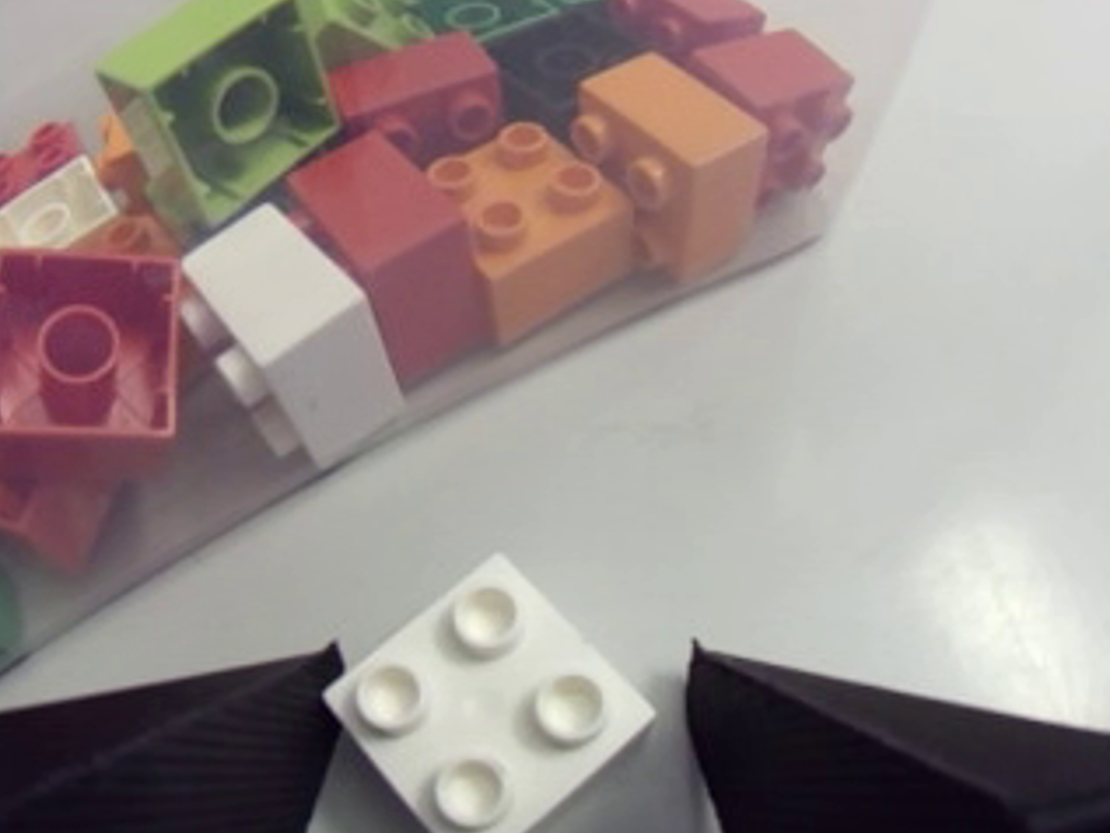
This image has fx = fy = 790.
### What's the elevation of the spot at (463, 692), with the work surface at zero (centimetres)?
About 2.4 cm.

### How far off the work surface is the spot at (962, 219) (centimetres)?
About 0.0 cm.

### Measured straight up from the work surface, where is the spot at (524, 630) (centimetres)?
About 2.5 cm.

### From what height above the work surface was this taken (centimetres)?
About 11.8 cm.

